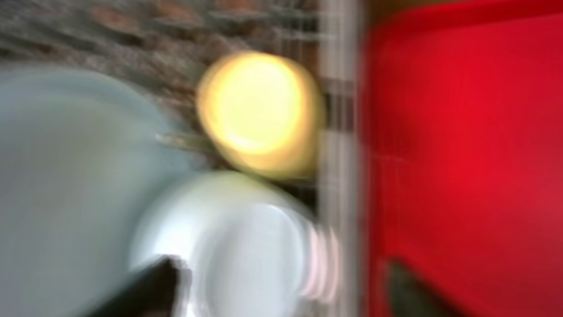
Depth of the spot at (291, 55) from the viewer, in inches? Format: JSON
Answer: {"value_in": 10.5}
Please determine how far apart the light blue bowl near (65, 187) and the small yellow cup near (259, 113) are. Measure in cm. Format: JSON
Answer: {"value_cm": 18.6}
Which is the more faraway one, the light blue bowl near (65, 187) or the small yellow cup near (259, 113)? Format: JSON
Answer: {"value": "light blue bowl"}
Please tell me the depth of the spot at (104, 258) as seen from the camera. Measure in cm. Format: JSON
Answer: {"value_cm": 25.9}
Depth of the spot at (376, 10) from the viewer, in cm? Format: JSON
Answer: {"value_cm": 26.2}
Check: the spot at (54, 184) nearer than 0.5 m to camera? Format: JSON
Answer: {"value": true}
